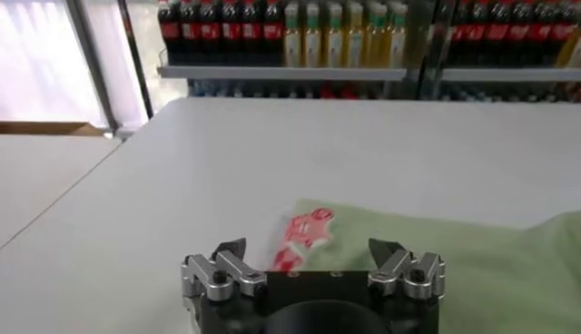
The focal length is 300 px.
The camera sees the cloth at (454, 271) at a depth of 25.1 centimetres.
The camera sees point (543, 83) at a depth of 125.1 centimetres.
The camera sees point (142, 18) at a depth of 154.4 centimetres.
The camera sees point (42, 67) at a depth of 175.5 centimetres.
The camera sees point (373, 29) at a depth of 101.8 centimetres.
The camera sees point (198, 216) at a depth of 31.2 centimetres.
